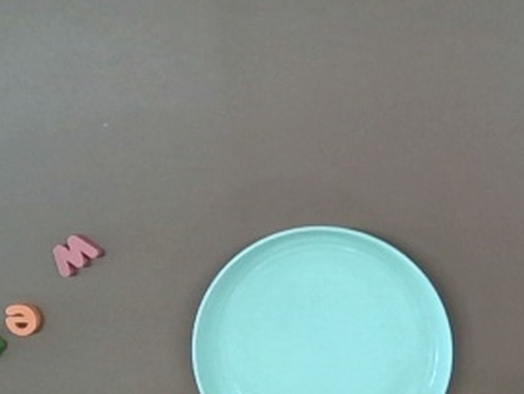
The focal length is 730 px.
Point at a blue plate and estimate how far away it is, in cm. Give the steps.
Position in the image: (323, 349)
Edges: (193, 350), (451, 350)
Size in the image = 451 − 193 = 258 px
Actual size ≈ 19.7 cm
Distance = focal length × actual size ÷ size in the image = 730 × 19.7 ÷ 258 = 55.7 cm
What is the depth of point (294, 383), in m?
0.581
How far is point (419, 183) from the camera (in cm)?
55.0
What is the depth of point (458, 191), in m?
0.550
